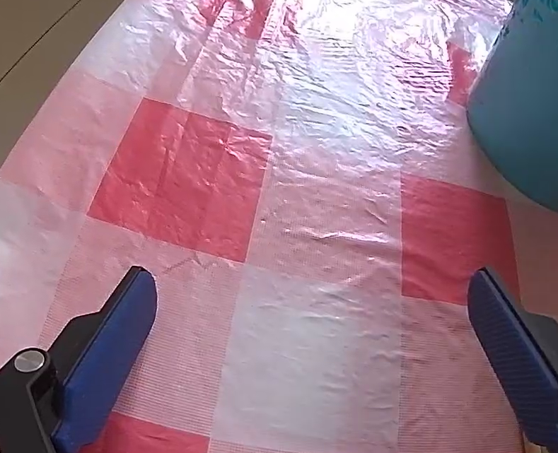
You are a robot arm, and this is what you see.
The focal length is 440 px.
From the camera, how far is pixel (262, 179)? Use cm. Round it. Roughly 16cm.
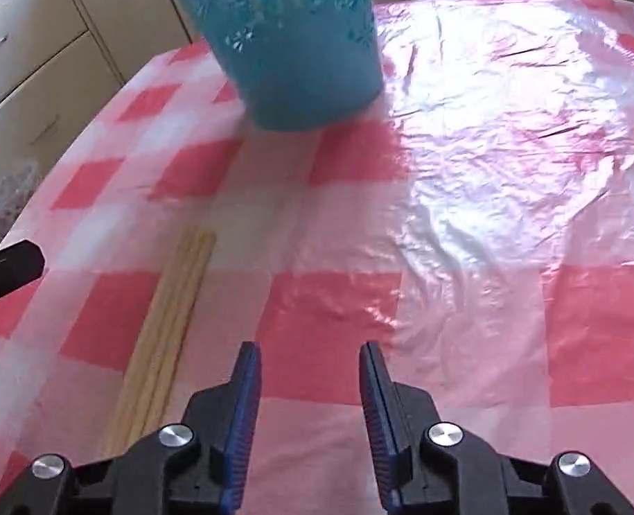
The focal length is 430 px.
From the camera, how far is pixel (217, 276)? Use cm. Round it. Roughly 20cm.
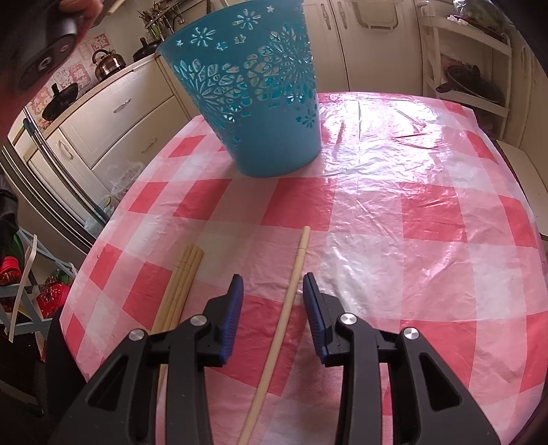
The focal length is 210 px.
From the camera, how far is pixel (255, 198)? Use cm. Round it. Roughly 19cm.
